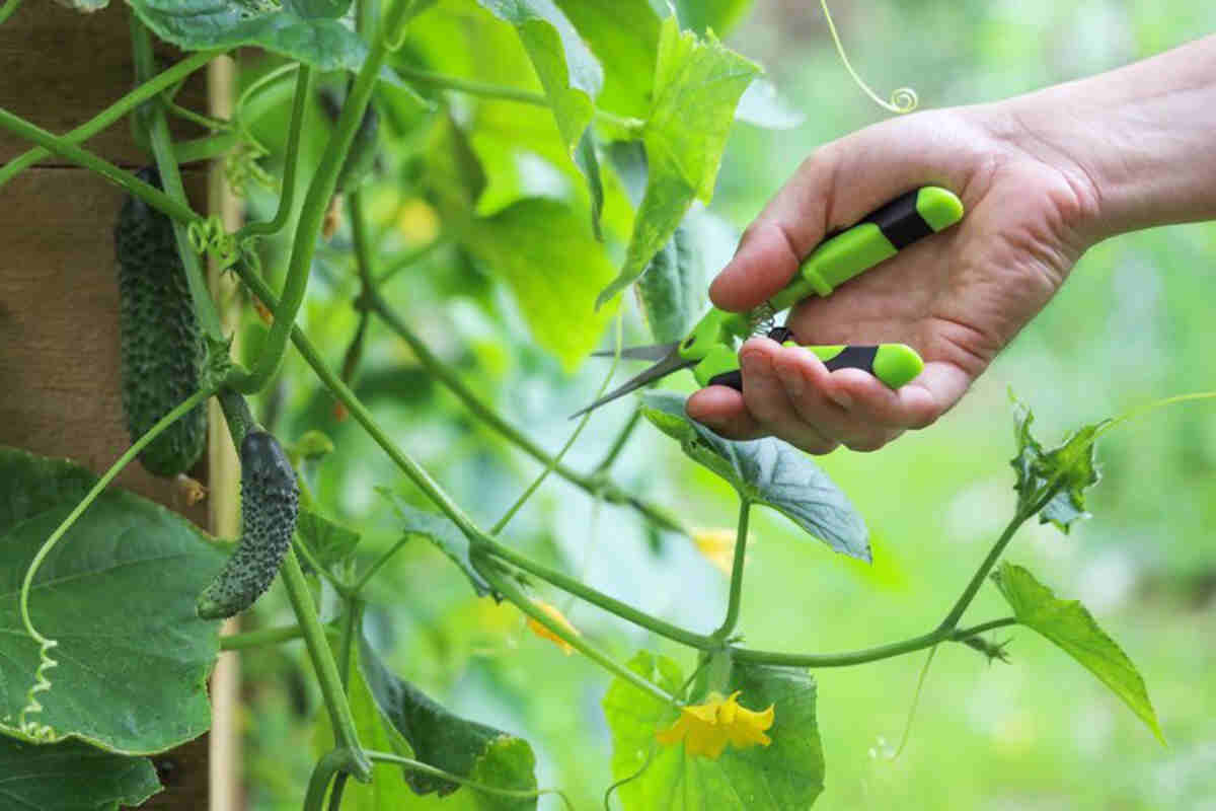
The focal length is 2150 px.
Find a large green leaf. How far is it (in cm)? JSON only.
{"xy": [682, 139], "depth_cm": 73.9}
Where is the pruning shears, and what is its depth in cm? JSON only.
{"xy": [805, 285], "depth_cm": 84.2}
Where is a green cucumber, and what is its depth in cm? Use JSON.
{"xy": [158, 337], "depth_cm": 74.3}
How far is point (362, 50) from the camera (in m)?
0.652
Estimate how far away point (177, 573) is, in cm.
75.3
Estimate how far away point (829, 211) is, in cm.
85.3
